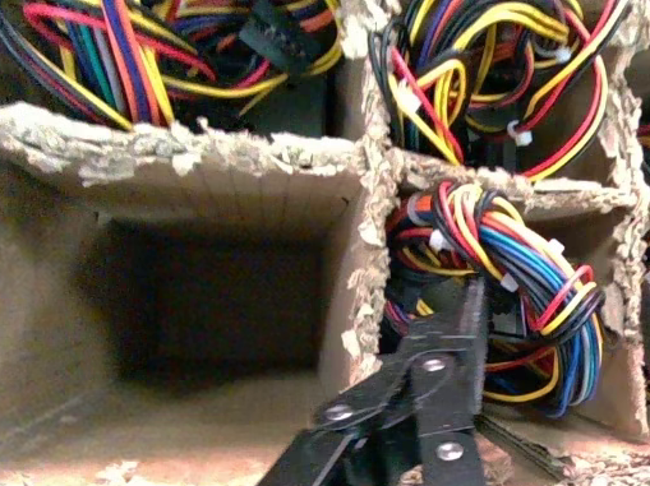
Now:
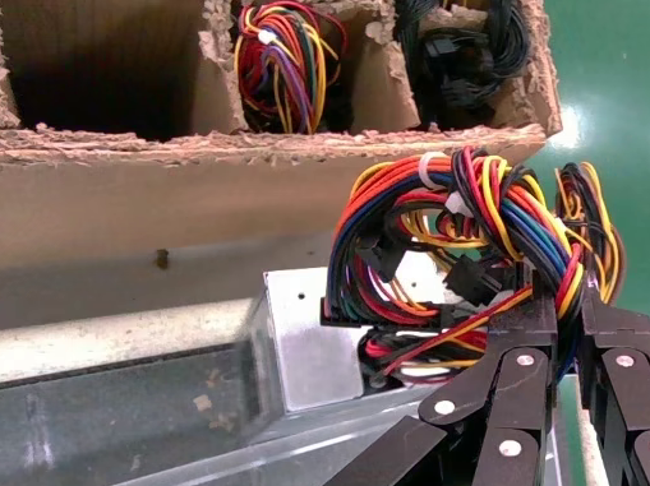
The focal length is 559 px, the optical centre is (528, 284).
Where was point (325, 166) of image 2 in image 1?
out of view
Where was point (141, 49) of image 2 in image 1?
hidden
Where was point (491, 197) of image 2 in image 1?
moved
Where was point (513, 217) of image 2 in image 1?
moved
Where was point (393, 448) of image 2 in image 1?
on the gripper
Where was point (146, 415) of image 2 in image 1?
out of view
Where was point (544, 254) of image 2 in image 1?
moved
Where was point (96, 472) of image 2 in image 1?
out of view
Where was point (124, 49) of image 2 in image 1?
hidden
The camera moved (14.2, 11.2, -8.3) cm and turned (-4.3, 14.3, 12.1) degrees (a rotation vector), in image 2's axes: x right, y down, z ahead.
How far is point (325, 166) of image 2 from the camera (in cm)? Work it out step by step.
In image 1: out of view, so can't triangulate
Depth by eye ≈ 30.3 cm
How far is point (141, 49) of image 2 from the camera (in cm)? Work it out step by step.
In image 1: hidden, so can't triangulate
Depth by eye ≈ 32.8 cm
